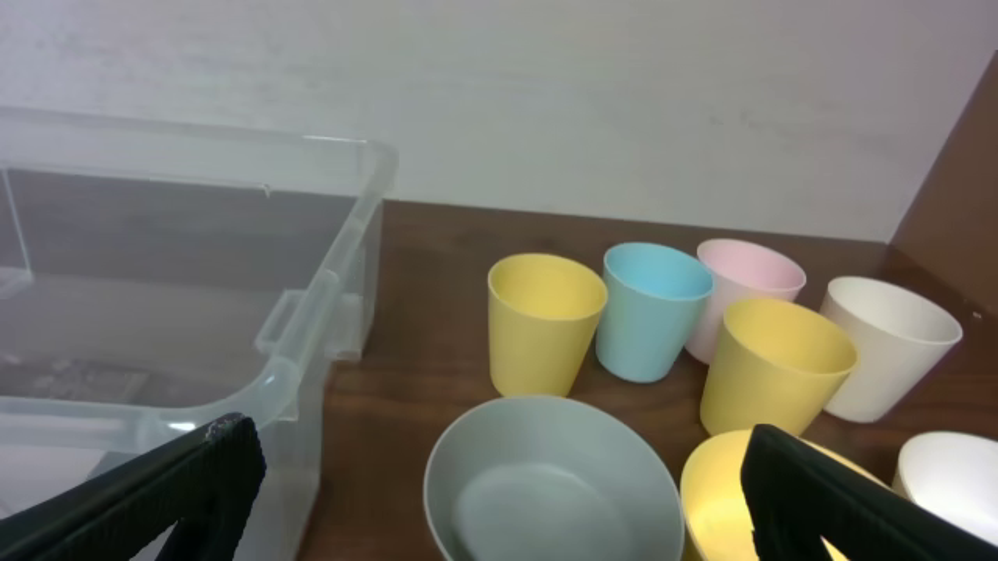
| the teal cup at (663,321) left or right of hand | right |
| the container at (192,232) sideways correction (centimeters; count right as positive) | -22.6 |
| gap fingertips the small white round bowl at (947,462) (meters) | 0.329 |
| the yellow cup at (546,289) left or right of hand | right |
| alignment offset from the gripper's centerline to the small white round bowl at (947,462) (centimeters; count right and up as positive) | [25.7, -14.3] |
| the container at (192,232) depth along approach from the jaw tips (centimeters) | 28.0 |
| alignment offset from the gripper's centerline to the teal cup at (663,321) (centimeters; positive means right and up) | [10.8, -9.0] |
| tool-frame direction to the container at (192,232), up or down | down |
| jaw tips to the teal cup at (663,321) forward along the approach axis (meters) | 0.216 |
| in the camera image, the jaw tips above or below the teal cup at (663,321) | below |
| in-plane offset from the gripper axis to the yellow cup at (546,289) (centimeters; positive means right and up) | [3.4, -8.1] |
